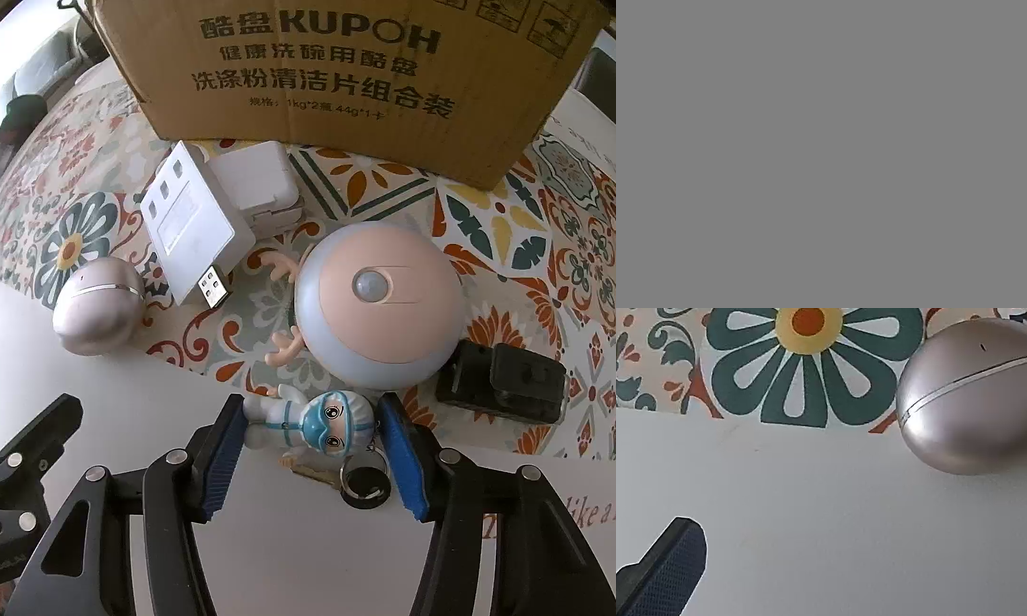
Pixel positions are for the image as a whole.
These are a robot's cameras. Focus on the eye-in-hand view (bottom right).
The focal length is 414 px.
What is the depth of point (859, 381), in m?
0.16
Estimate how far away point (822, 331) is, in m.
0.16
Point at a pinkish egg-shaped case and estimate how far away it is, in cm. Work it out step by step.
Pixel: (987, 397)
Endpoints: (947, 327), (1016, 458)
Size in the image = √((1016 - 947)² + (458 - 327)²) = 148 px
Actual size ≈ 4.8 cm
Depth = focal length × actual size / size in the image = 414 × 4.8 / 148 = 13.4 cm
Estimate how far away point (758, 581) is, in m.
0.14
